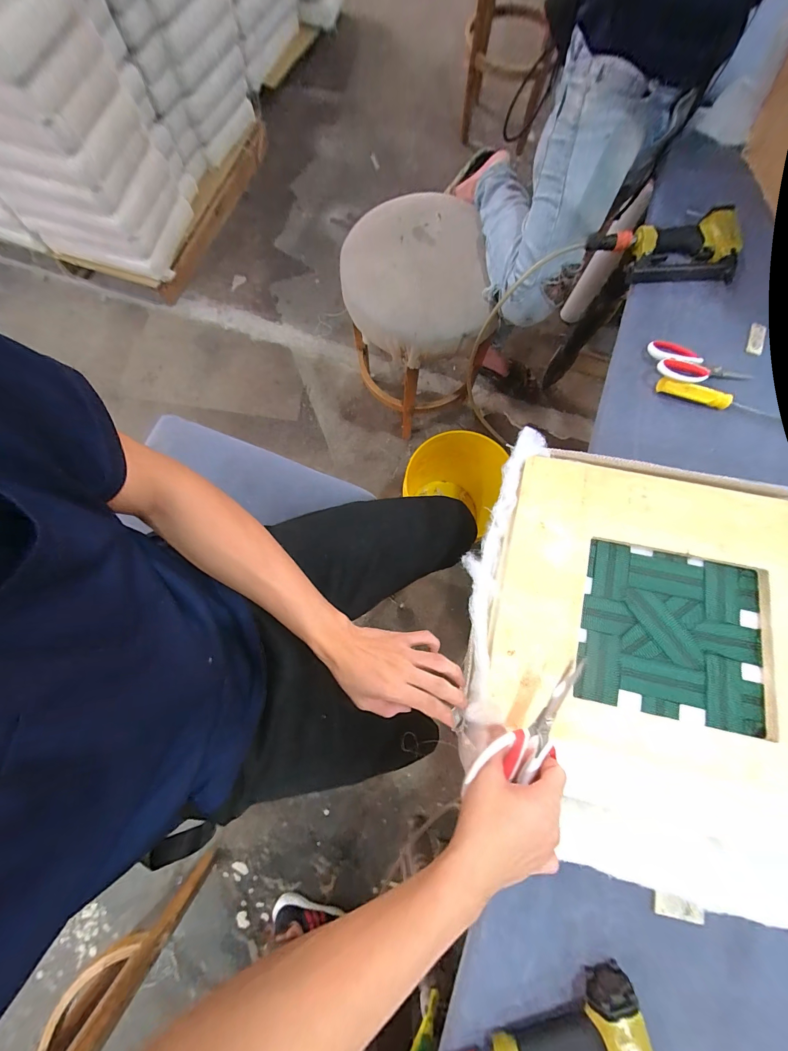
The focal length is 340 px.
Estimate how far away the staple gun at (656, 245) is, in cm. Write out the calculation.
Endpoints: (586, 251), (738, 218)
Physical span ≈ 29.0 cm
Apparent span = √((738 − 586)² + (251 − 218)²) = 156 px
Distance from the camera = focal length × physical span ÷ apparent span = 340 × 29.0 ÷ 156 = 63.2 cm
